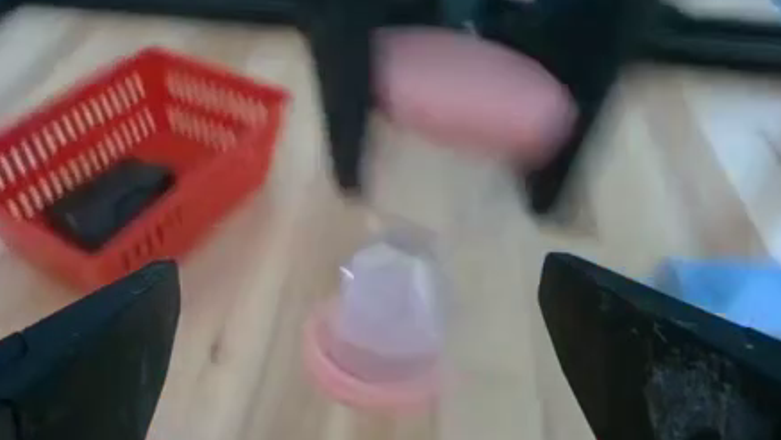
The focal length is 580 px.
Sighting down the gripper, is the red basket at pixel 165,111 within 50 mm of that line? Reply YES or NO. NO.
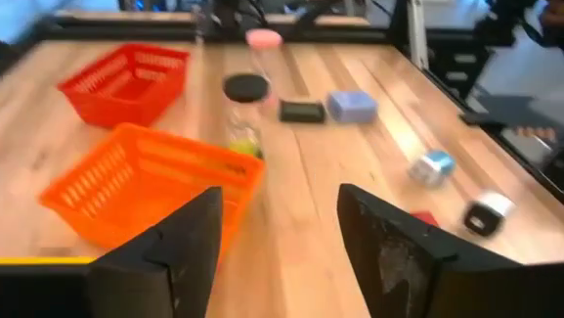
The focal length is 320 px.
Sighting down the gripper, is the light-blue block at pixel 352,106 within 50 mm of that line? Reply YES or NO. NO.
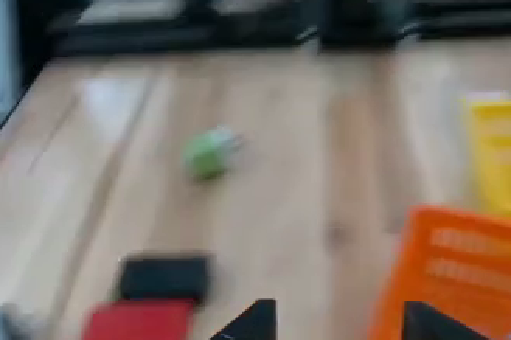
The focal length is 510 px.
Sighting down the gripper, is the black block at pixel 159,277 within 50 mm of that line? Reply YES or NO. NO.
